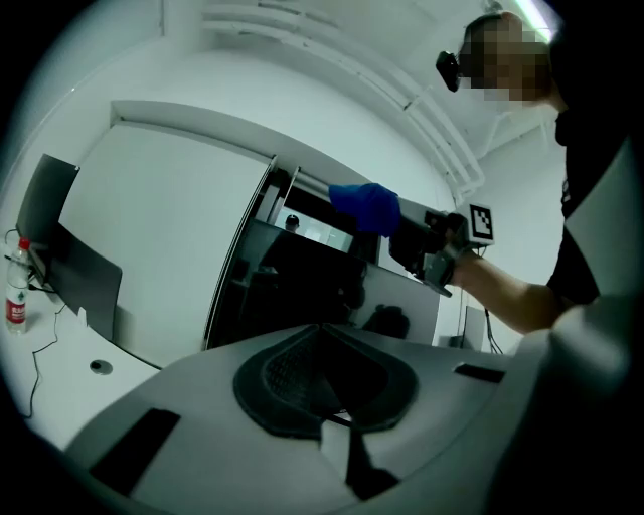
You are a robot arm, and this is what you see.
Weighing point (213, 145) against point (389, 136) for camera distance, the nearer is point (213, 145).
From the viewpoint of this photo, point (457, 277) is 18.9 centimetres away.
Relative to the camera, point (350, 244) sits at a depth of 102.1 centimetres.
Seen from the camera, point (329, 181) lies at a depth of 84.9 centimetres.
